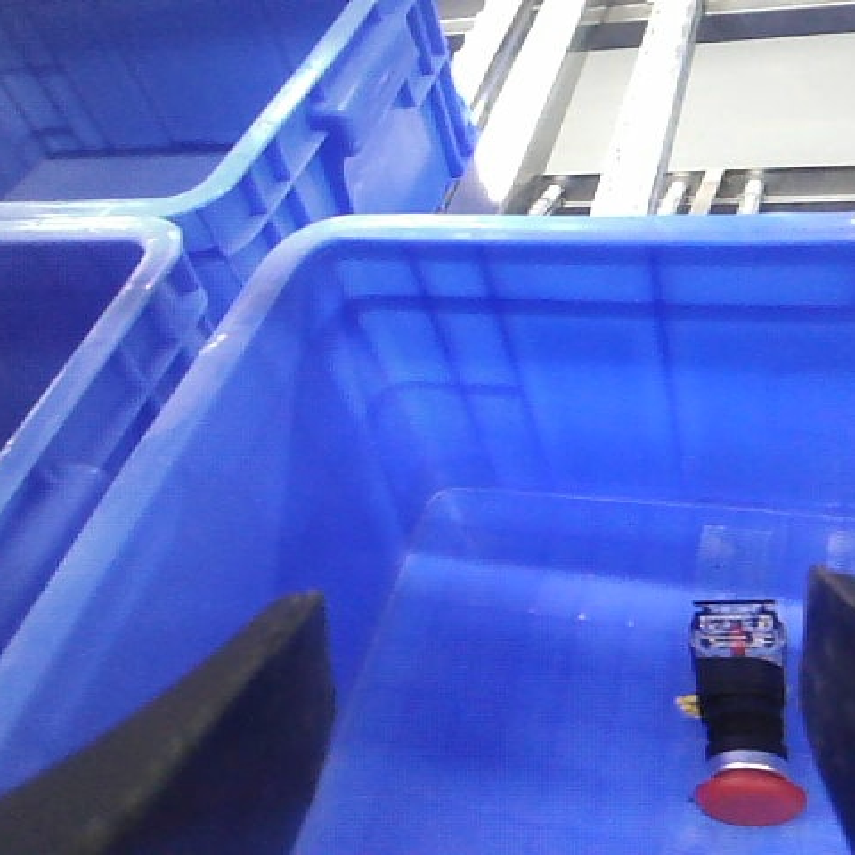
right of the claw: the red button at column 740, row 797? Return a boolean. True
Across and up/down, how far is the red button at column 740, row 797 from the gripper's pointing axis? It's 0.062 meters to the right and 0.155 meters down in the gripper's frame.
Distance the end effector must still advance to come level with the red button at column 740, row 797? That'd be 0.131 meters.
